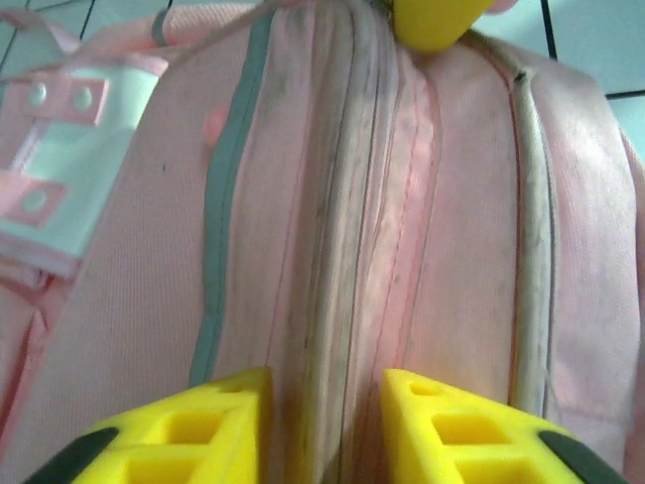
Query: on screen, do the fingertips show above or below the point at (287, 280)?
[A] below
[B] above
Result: A
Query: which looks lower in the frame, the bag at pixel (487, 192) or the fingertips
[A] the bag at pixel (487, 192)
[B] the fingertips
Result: B
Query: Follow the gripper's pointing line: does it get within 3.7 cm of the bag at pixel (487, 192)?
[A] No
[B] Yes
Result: A
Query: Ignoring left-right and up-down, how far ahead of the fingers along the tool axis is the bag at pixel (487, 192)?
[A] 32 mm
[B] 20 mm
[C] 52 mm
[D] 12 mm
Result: A
